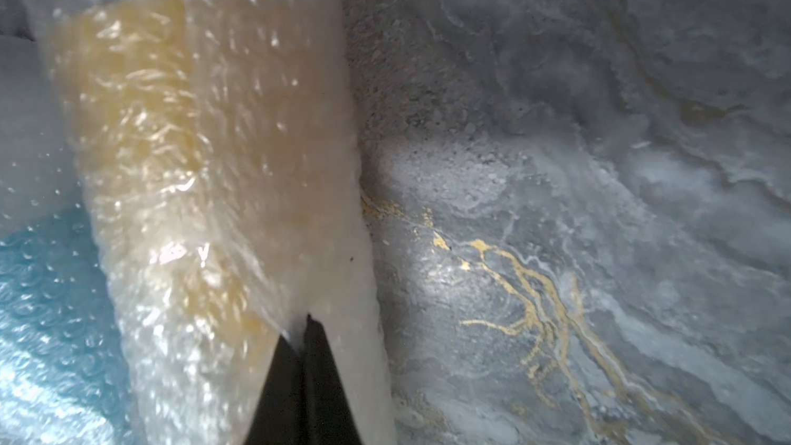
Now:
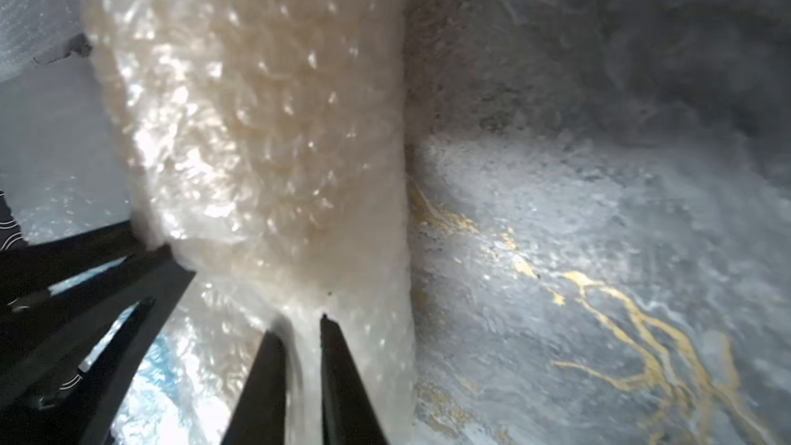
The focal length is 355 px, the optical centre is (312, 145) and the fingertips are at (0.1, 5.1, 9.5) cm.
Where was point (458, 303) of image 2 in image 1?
[385, 282]
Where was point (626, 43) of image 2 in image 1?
[509, 59]
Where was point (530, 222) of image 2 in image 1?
[444, 201]
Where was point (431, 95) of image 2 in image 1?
[368, 96]
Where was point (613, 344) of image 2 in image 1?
[504, 297]
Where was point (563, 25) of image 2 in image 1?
[468, 42]
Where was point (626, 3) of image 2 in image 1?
[508, 30]
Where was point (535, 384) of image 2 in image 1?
[447, 346]
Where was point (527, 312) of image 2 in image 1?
[441, 280]
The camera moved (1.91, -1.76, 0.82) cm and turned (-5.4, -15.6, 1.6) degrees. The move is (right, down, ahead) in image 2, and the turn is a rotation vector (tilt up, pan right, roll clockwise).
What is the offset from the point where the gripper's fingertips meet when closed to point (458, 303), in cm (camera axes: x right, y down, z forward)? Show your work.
Match in image 1: (385, 282)
Lens distortion: small
With the camera's turn undone = (385, 282) rotated by (5.4, 15.6, -1.6) degrees = (494, 253)
Parallax in y = 253 − 303 = -50 px
Pixels from centre = 253 − 145 = 108 px
Depth = (focal length × move down − pixels from centre × move ahead) ÷ parallax = (355 × (-1.76) − 108 × 0.82) ÷ (-50) = (-624.8 − 88.56) ÷ (-50) = -713.36 ÷ (-50) = 14.3 cm
Right of the camera ≈ 5.9 cm
Down from the camera ≈ 5.9 cm
Offset = (right, down, depth) − fingertips = (5.9, 5.9, 14.3) − (0.1, 5.1, 9.5) = (5.8, 0.8, 4.8) cm
Between the fingers? no
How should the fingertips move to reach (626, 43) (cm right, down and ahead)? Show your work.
Match in image 1: (509, 59)
Lens distortion: small
With the camera's turn undone = (509, 59) rotated by (5.4, 15.6, -1.6) degrees = (669, -11)
Parallax in y = -11 − 43 = -54 px
Pixels from centre = -11 − 145 = -156 px
Depth = (focal length × move down − pixels from centre × move ahead) ÷ parallax = (355 × (-1.76) − (-156) × 0.82) ÷ (-54) = (-624.8 − (-127.92)) ÷ (-54) = -496.88 ÷ (-54) = 9.2 cm
Right of the camera ≈ 8.2 cm
Down from the camera ≈ -2.5 cm
Offset = (right, down, depth) − fingertips = (8.2, -2.5, 9.2) − (0.1, 5.1, 9.5) = (8.1, -7.6, -0.3) cm
Between the fingers? no
